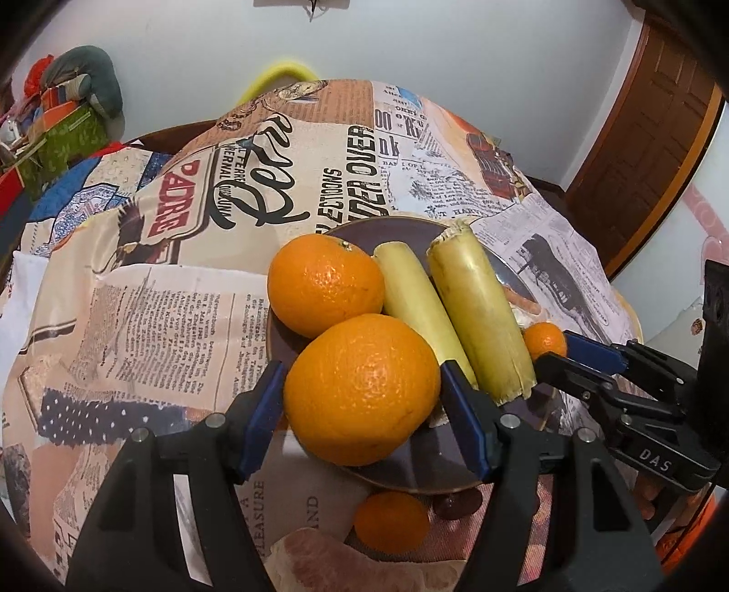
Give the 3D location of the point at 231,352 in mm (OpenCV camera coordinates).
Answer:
(-75, 33, 143)

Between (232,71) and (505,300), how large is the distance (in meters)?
1.412

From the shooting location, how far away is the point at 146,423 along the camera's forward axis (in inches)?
3.88

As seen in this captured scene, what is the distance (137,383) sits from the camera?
0.366 feet

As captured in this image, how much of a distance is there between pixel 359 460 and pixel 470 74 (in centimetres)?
165.8

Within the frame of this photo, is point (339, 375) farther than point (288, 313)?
No

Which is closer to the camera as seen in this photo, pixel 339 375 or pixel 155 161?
pixel 339 375

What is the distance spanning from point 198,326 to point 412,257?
137 millimetres

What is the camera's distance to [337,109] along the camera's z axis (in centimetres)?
40.1

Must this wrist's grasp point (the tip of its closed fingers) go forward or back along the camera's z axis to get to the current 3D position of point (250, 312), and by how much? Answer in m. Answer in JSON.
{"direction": "forward", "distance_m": 0.028}

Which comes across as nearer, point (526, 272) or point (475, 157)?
point (526, 272)

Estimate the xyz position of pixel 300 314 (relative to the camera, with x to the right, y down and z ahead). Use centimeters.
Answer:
(-3.0, 1.0, 12.7)

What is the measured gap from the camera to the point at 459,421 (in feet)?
0.275

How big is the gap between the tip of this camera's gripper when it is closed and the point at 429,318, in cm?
4.4

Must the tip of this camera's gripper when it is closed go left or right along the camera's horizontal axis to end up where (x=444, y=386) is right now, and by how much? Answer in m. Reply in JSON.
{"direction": "right", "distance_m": 0.031}

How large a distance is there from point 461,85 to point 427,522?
5.445ft

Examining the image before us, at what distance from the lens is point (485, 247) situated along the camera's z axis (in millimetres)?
220

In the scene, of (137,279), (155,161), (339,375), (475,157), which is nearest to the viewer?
(339,375)

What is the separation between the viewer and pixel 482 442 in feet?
0.219

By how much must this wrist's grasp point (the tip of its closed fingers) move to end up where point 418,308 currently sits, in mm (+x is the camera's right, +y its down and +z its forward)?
(29, -27, 21)

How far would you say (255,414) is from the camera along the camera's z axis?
7.7 centimetres

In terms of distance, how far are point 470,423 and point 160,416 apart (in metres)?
0.142

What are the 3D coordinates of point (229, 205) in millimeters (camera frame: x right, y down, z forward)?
(-122, -79, 221)

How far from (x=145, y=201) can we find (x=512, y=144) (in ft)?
6.436

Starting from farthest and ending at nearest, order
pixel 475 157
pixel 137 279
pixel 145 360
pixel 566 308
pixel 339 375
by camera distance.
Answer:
pixel 475 157 → pixel 566 308 → pixel 137 279 → pixel 145 360 → pixel 339 375

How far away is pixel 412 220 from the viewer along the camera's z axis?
21.9 cm

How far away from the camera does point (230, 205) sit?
8.75 inches
